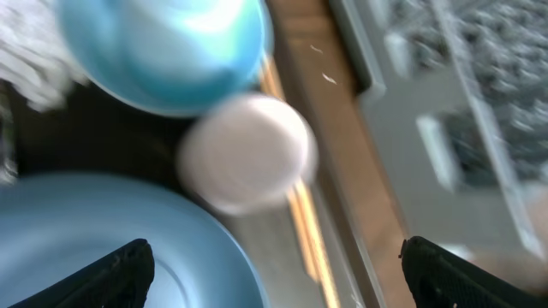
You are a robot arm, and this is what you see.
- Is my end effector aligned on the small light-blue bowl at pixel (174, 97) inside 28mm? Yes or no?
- no
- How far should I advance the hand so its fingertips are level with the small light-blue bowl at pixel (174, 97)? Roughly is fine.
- 95mm more.
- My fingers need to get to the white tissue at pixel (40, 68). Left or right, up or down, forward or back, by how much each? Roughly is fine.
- Shift 143mm left, 45mm up and 103mm forward.
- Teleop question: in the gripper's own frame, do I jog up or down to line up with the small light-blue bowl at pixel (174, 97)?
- You'd move up.
